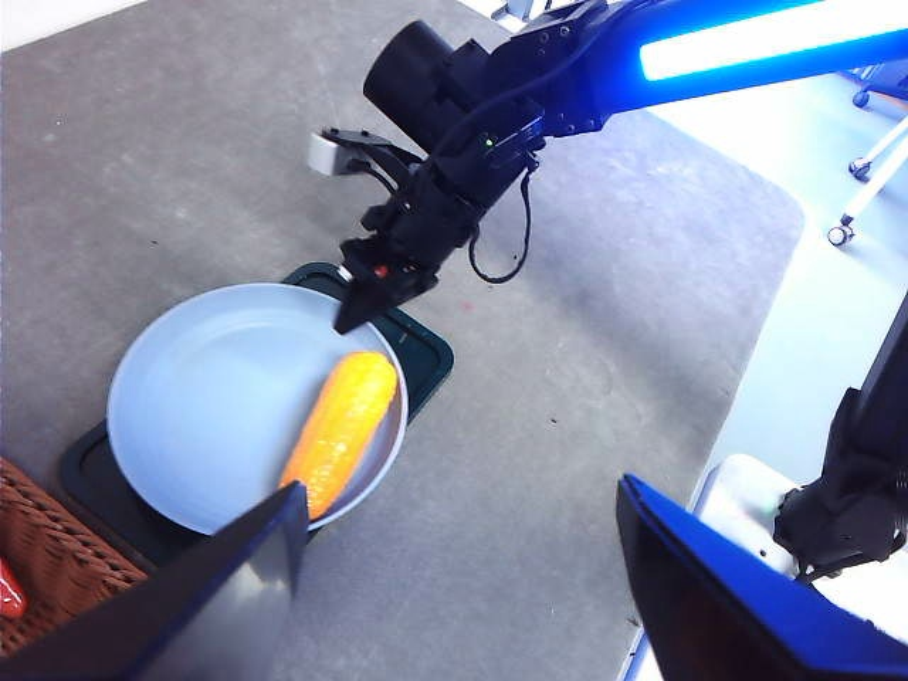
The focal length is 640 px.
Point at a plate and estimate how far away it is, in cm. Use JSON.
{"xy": [216, 386], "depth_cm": 49.2}
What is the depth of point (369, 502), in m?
0.473
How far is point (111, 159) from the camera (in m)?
0.614
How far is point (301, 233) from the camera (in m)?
0.615
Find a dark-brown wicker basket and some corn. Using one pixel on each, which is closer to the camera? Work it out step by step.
Dark-brown wicker basket: at (67, 571), depth ≈ 35.9 cm
Corn: at (358, 390), depth ≈ 47.2 cm
Comparison: 35.9 < 47.2
Closer: dark-brown wicker basket
